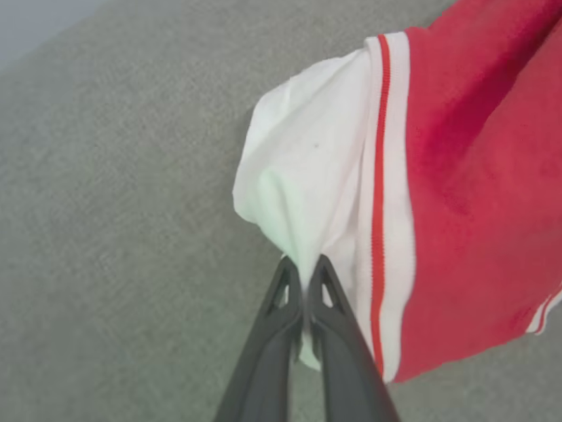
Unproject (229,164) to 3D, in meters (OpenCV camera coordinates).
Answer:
(-0.030, -0.028, 0.201)

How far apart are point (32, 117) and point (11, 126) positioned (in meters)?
0.015

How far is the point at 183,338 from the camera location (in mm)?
177

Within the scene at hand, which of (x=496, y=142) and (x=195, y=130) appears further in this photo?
(x=195, y=130)

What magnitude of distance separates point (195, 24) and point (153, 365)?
0.717ft

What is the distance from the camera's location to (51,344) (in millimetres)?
186

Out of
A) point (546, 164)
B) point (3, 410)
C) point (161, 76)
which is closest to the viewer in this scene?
point (546, 164)

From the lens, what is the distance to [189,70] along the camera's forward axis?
8.90 inches

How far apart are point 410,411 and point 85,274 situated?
0.185m

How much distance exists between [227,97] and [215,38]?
0.050 metres

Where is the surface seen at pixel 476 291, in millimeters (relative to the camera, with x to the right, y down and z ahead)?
(85, 35, 139)

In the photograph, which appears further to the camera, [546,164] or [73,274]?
[73,274]

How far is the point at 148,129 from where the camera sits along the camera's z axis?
0.706ft

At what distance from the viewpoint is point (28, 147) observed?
22.3cm

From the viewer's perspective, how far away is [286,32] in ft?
0.744

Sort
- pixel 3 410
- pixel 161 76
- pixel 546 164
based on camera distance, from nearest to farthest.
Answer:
pixel 546 164 → pixel 3 410 → pixel 161 76

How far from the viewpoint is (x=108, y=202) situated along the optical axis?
203mm

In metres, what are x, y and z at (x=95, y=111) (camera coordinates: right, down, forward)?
(-0.120, -0.064, 0.225)

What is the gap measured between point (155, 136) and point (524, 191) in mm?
203

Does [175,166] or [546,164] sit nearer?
[546,164]

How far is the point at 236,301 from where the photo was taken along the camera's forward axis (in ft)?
0.588

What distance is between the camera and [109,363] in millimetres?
179
